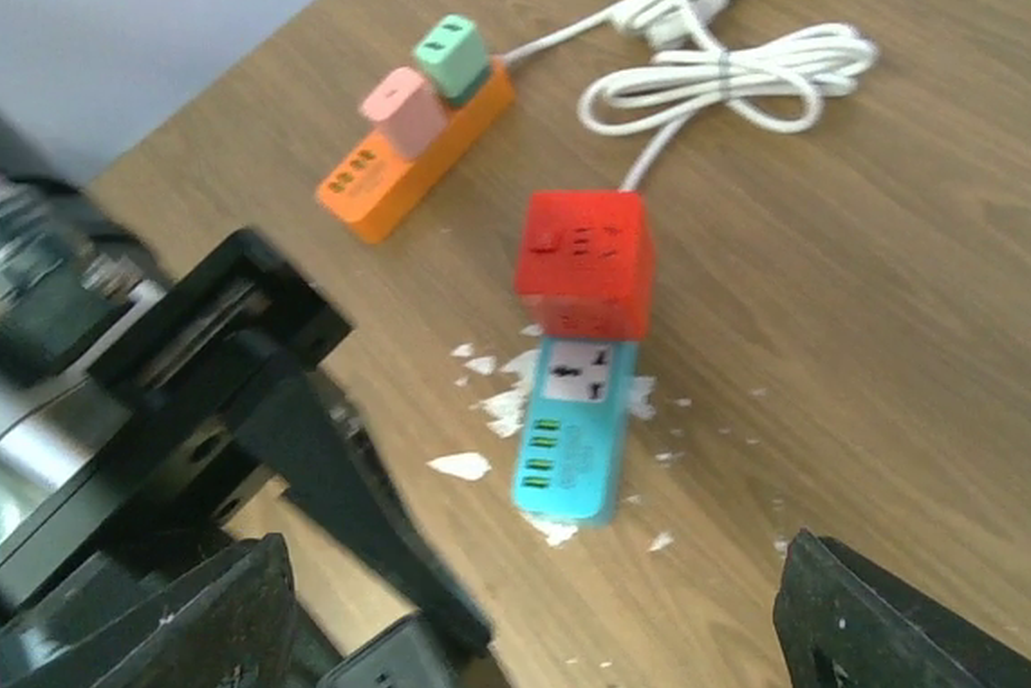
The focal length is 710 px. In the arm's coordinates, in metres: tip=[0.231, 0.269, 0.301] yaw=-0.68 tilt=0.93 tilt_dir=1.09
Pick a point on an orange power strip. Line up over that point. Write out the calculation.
Orange power strip: at (374, 186)
Where the gripper would land: (686, 644)
Error right in the picture ≈ -0.181 m
Error up in the picture ≈ 0.287 m
Picture right, in the arm's axes = (cos(yaw), sin(yaw)) = (cos(-0.68), sin(-0.68)) = (0.778, -0.629)
Picture up, in the arm's axes = (-sin(yaw), cos(yaw)) = (0.629, 0.778)
Move = error right × picture right + error up × picture up = -0.181 × (0.778, -0.629) + 0.287 × (0.629, 0.778) = (0.040, 0.337) m
New position = tip + move = (0.231, 0.269) + (0.040, 0.337) = (0.271, 0.606) m
Length of the move = √(0.040² + 0.337²) = 0.339 m
Lined up to begin with (within 0.02 m)? 0.339 ≥ 0.02, so no
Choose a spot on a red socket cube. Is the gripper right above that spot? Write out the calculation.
Red socket cube: at (587, 259)
Where the gripper would land: (686, 644)
Error right in the picture ≈ -0.025 m
Error up in the picture ≈ 0.171 m
Picture right, in the arm's axes = (cos(yaw), sin(yaw)) = (cos(-0.68), sin(-0.68)) = (0.778, -0.629)
Picture up, in the arm's axes = (-sin(yaw), cos(yaw)) = (0.629, 0.778)
Move = error right × picture right + error up × picture up = -0.025 × (0.778, -0.629) + 0.171 × (0.629, 0.778) = (0.088, 0.149) m
New position = tip + move = (0.231, 0.269) + (0.088, 0.149) = (0.319, 0.418) m
Length of the move = √(0.088² + 0.149²) = 0.173 m
Lined up (within 0.02 m)? 0.173 ≥ 0.02, so no
